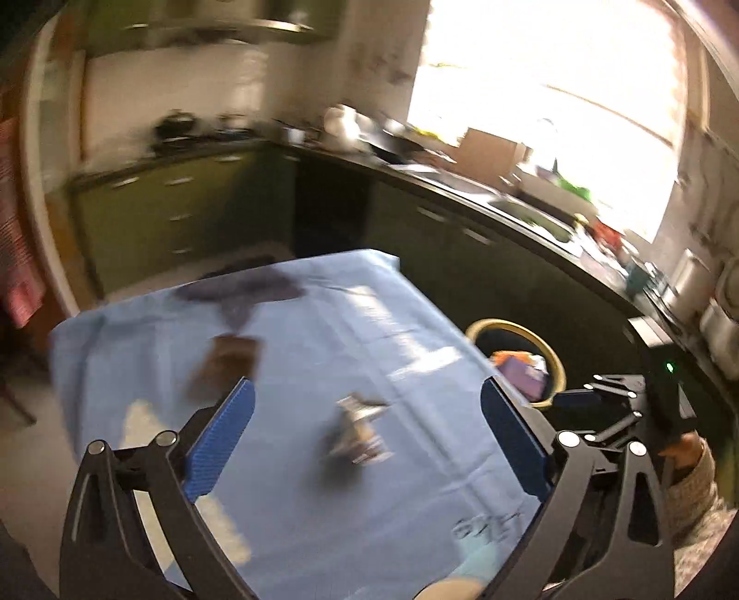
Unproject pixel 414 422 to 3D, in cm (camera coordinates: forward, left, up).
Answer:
(31.6, -5.7, -14.3)

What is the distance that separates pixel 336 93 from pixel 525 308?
1.890 meters

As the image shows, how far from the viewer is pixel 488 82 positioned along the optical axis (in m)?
1.081

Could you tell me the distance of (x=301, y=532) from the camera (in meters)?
0.196

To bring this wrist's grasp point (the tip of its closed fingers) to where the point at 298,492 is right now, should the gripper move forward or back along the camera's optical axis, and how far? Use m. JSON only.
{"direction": "forward", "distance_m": 0.099}

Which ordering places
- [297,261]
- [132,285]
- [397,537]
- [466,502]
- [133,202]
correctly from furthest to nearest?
[132,285]
[133,202]
[297,261]
[466,502]
[397,537]

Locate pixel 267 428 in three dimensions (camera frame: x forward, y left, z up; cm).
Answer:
(28.0, 11.0, -13.9)

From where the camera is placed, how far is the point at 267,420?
288mm

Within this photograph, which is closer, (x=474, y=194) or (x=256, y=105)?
(x=474, y=194)

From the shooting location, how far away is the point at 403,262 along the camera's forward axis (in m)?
1.138

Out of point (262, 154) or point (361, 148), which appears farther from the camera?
point (262, 154)

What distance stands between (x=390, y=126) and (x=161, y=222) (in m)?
1.443

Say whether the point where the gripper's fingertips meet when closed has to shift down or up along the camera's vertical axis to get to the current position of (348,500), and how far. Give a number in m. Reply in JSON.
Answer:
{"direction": "down", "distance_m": 0.160}

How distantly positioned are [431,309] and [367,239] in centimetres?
81.5

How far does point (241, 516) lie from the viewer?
0.638 feet

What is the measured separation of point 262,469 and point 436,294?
3.044 feet

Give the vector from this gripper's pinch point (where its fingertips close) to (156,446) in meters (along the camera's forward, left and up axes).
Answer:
(-0.074, 0.060, -0.006)

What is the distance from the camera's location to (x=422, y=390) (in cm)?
35.5

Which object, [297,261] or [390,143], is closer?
[297,261]

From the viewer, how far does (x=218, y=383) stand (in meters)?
0.311

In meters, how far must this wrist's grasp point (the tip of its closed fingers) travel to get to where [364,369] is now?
0.246

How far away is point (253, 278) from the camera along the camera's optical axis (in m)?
0.462

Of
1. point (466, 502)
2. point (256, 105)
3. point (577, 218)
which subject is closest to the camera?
point (466, 502)

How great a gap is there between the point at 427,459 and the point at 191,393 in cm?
29.2

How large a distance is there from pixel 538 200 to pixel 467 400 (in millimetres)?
1176

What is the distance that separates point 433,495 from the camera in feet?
0.798

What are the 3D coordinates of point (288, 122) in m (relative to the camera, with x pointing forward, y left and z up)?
(1.964, 0.652, 1.510)
